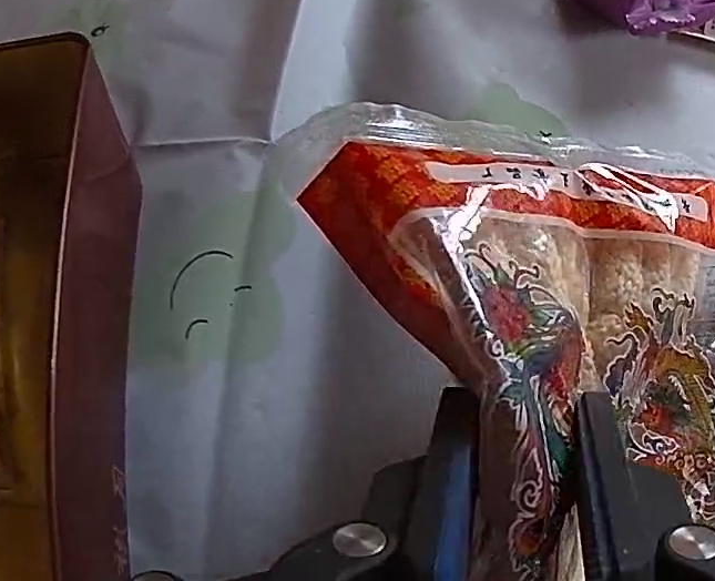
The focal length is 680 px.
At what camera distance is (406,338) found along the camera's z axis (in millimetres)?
189

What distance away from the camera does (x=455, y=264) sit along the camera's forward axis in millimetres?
118

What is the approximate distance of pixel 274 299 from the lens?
0.651 feet

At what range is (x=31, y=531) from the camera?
16.7 cm

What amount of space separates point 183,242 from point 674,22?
187mm

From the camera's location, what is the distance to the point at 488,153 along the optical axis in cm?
13.8

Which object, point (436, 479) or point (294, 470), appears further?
point (294, 470)

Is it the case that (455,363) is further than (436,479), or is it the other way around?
(455,363)

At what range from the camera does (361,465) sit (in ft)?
0.574

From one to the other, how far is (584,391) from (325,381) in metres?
0.091

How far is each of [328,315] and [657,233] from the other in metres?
0.095

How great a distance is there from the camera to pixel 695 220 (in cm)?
15.1

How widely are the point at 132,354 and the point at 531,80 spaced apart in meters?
0.163

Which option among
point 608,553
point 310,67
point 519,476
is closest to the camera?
point 608,553

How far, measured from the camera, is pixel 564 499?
0.106 m

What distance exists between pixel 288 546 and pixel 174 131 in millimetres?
137

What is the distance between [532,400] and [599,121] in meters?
0.149

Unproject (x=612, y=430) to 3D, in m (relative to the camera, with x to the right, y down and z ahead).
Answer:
(0.039, 0.023, 0.100)

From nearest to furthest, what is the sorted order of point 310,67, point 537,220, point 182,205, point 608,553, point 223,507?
point 608,553, point 537,220, point 223,507, point 182,205, point 310,67

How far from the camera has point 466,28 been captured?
0.795ft

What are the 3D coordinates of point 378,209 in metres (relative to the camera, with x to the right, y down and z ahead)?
(0.004, -0.015, 0.126)

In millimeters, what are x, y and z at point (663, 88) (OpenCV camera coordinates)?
(116, -78, 234)

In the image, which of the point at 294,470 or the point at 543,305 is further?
the point at 294,470
